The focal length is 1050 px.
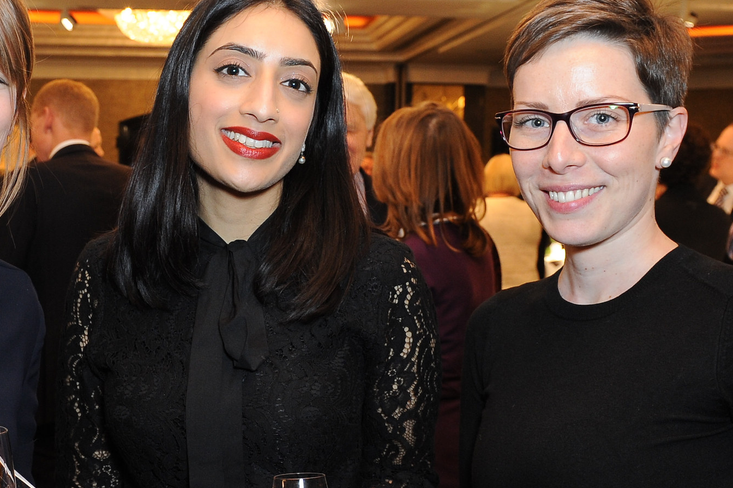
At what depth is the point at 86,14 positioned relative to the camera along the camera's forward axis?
11.5 meters

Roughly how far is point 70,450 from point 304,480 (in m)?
0.55

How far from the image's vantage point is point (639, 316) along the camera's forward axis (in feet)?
4.82

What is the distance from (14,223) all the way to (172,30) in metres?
5.72

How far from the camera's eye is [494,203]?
15.9ft

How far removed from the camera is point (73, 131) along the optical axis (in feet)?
13.9

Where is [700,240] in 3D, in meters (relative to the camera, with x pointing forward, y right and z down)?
(5.41, 1.61, -0.01)

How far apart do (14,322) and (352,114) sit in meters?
2.26

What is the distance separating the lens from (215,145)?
160 cm

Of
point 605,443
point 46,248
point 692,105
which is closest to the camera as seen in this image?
point 605,443

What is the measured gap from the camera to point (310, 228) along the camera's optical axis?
1681 mm

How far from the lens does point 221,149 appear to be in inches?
62.7

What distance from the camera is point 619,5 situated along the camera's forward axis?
1.49 meters

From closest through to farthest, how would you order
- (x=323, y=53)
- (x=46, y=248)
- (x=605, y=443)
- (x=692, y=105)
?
(x=605, y=443)
(x=323, y=53)
(x=46, y=248)
(x=692, y=105)

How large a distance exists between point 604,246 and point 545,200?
105 mm

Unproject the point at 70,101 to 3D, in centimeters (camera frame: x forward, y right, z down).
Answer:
(421, -121, -59)

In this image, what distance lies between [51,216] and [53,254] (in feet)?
0.46

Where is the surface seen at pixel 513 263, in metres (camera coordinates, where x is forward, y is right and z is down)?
(4.83, 0.64, 0.09)

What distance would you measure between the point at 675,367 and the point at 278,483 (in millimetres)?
527

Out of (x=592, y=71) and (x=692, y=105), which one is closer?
(x=592, y=71)

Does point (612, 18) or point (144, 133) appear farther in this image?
point (144, 133)

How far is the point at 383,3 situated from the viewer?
8784 mm
